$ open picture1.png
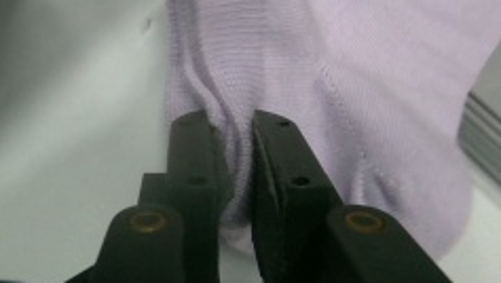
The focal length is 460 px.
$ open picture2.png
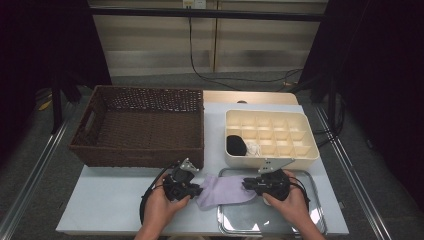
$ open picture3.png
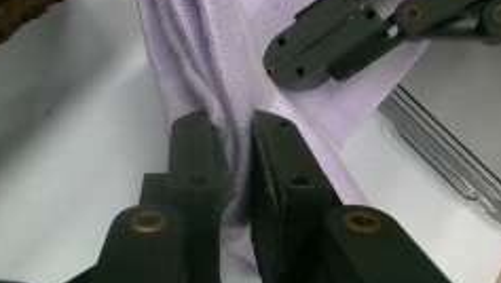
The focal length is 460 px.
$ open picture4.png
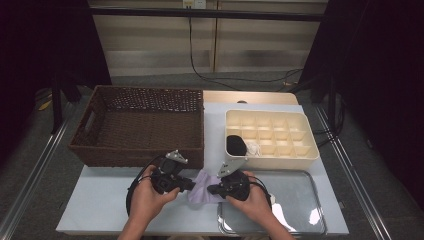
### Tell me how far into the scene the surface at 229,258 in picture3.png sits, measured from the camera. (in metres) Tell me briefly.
It's roughly 0.147 metres from the lens.

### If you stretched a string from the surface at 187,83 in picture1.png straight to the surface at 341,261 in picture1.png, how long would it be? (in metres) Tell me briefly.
That's roughly 0.049 metres.

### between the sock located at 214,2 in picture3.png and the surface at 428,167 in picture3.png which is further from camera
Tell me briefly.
The surface at 428,167 in picture3.png is further.

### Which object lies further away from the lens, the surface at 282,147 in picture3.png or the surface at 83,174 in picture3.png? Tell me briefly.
I think the surface at 83,174 in picture3.png.

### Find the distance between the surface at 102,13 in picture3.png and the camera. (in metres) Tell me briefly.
About 0.153 metres.

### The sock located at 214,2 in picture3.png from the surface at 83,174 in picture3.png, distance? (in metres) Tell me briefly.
That's roughly 0.072 metres.

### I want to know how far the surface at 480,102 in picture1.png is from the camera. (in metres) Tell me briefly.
Roughly 0.147 metres.

